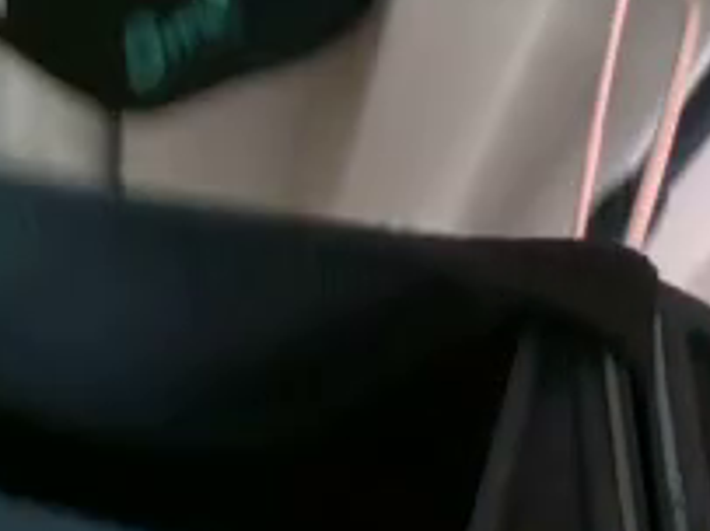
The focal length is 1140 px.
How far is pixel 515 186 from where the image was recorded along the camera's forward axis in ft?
3.04

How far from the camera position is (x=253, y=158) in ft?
3.35

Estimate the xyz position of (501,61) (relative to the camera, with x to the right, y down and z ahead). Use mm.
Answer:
(110, -147, 834)

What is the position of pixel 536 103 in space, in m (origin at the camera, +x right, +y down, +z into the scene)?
(0.140, -0.122, 0.863)

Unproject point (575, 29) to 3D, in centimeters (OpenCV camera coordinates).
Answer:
(15.5, -16.2, 78.8)

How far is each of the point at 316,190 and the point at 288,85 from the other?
0.289 feet

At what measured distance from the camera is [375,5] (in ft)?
2.55

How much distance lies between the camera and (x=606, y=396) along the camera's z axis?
9.8 cm

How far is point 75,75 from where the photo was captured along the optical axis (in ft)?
2.46

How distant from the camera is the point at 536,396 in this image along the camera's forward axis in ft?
0.35

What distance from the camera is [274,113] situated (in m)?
0.96

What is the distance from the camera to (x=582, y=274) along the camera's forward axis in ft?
0.37

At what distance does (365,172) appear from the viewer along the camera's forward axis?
2.989 feet
